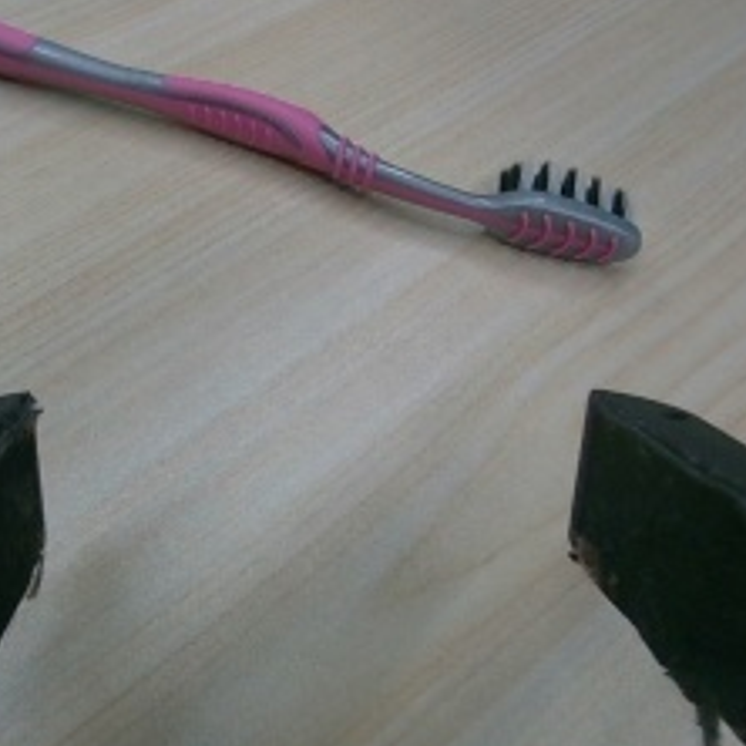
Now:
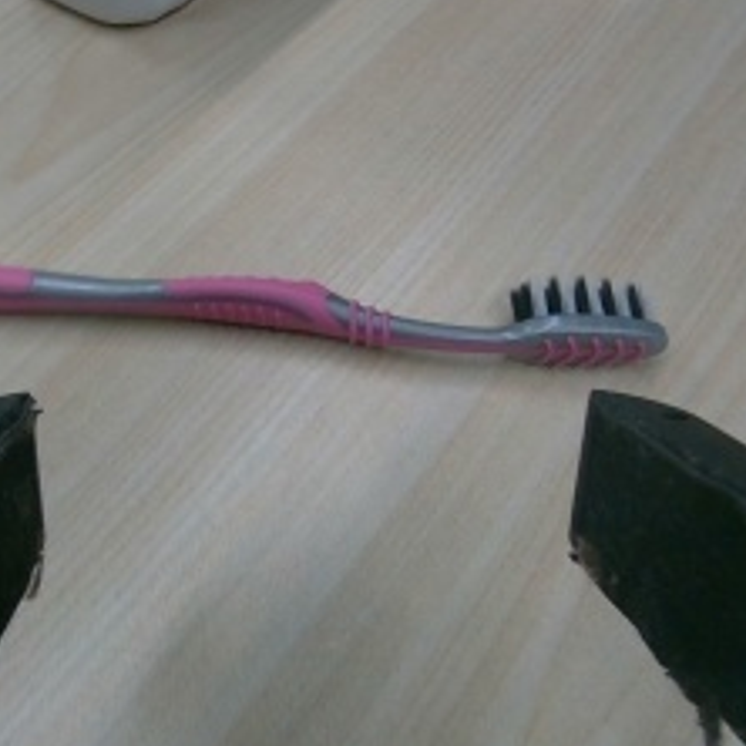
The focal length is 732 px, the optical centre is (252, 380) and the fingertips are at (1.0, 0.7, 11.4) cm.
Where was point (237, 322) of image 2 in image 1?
[228, 136]
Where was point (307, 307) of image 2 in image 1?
[299, 132]
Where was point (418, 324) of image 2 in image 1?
[401, 171]
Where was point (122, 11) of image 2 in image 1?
out of view
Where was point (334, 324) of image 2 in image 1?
[322, 154]
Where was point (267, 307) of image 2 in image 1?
[260, 123]
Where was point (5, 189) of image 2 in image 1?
out of view
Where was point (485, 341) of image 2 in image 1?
[463, 203]
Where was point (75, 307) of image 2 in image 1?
[72, 82]
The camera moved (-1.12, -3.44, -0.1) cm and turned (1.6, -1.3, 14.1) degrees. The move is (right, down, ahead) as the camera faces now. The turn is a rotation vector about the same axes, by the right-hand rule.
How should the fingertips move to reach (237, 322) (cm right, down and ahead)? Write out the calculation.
In image 1: (228, 136)
Lens distortion: small
Corrected for the turn = (228, 136) rotated by (-1.6, 1.3, -14.1) degrees = (189, 170)
Shift in y = 170 − 322 = -152 px
Pixels from centre = 170 − 380 = -210 px
Depth = (focal length × move down − pixels from centre × move ahead) ÷ shift = (732 × (-3.44) − (-210) × (-0.1)) ÷ (-152) = (-2518.08 − 21) ÷ (-152) = -2539.08 ÷ (-152) = 16.7 cm
Right of the camera = (x − centre x) × depth ÷ focal length = (237 − 252) × 16.7 ÷ 732 = -0.3 cm
Down from the camera = (y − centre y) × depth ÷ focal length = (322 − 380) × 16.7 ÷ 732 = -1.3 cm
Offset = (right, down, depth) − fingertips = (-0.3, -1.3, 16.7) − (1.0, 0.7, 11.4) = (-1.3, -2.0, 5.3) cm
Is that point where the fingertips would close? no
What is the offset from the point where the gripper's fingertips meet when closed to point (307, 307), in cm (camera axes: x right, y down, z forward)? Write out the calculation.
In image 1: (299, 132)
Lens distortion: small
Corrected for the turn = (299, 132) rotated by (-1.6, 1.3, -14.1) degrees = (256, 148)
Shift in y = 148 − 307 = -159 px
Pixels from centre = 148 − 380 = -232 px
Depth = (focal length × move down − pixels from centre × move ahead) ÷ shift = (732 × (-3.44) − (-232) × (-0.1)) ÷ (-159) = (-2518.08 − 23.2) ÷ (-159) = -2541.28 ÷ (-159) = 16.0 cm
Right of the camera = (x − centre x) × depth ÷ focal length = (307 − 252) × 16.0 ÷ 732 = 1.2 cm
Down from the camera = (y − centre y) × depth ÷ focal length = (307 − 380) × 16.0 ÷ 732 = -1.6 cm
Offset = (right, down, depth) − fingertips = (1.2, -1.6, 16.0) − (1.0, 0.7, 11.4) = (0.2, -2.3, 4.6) cm
Is that point where the fingertips would close? no
